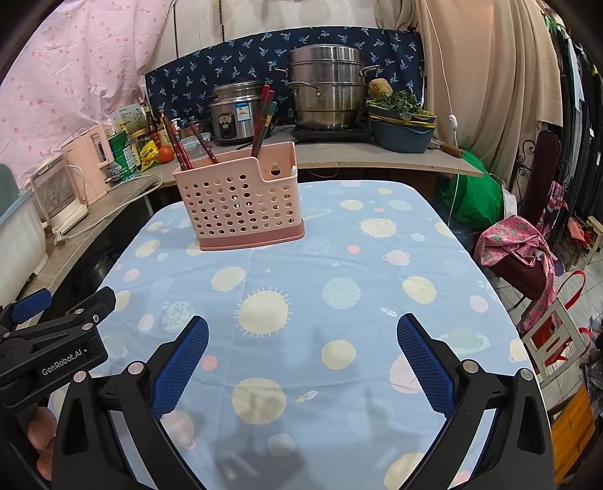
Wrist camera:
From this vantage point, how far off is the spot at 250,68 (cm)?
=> ~83.5 cm
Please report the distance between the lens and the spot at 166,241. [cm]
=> ~42.1 cm
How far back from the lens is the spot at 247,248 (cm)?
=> ~37.4 cm
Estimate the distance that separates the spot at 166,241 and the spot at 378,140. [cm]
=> ~70.7 cm
